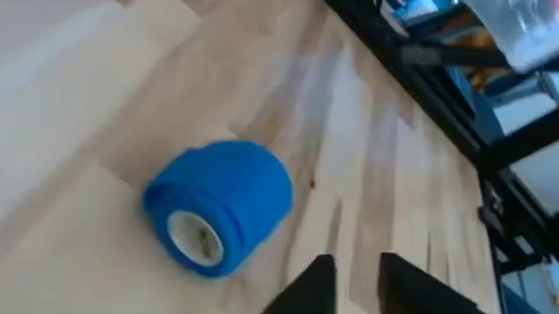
**Looking at the roll at (x=219, y=193), how wide is it?**
2.8 in

**What's the range from the camera to the roll at (x=219, y=193)?**
7.3 in

